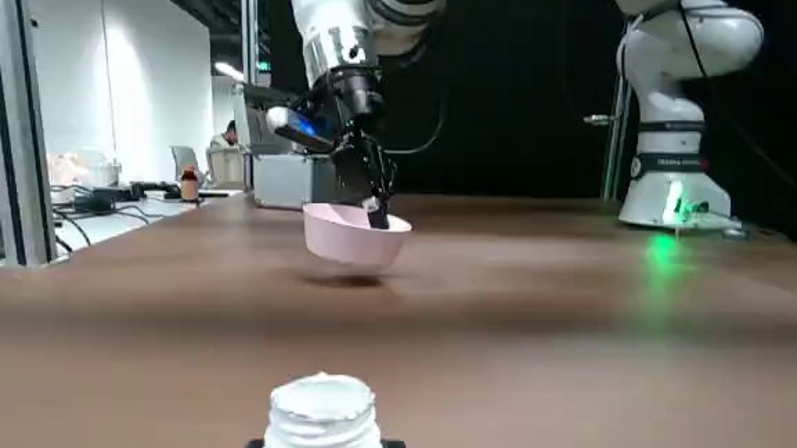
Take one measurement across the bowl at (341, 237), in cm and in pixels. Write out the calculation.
Real span ≈ 10.2 cm
Edges: (305, 226), (401, 245)
Apparent span = √((401 - 305)² + (245 - 226)²) = 98 px
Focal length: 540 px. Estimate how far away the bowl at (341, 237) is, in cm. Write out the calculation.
Depth = focal length × real span / apparent span = 540 × 10.2 / 98 = 56.2 cm
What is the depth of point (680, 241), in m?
0.931
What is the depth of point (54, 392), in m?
0.322
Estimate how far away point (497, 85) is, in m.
1.647
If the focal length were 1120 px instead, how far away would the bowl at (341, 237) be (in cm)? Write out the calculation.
Depth = focal length × real span / apparent span = 1120 × 10.2 / 98 = 116.6 cm
